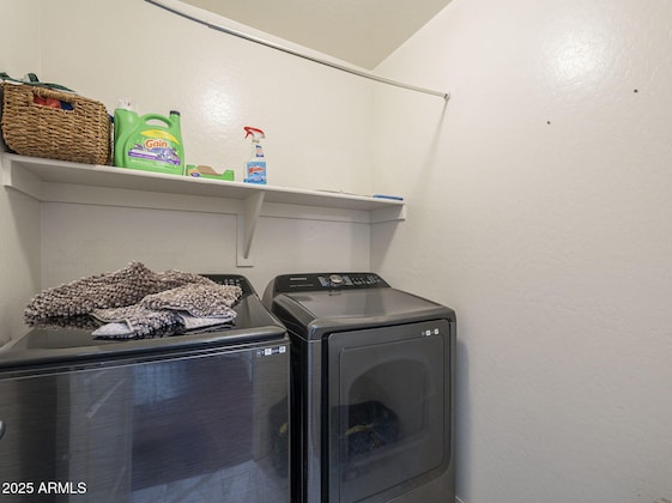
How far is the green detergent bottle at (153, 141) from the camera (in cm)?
126.2
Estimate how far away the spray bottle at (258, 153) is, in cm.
153.8
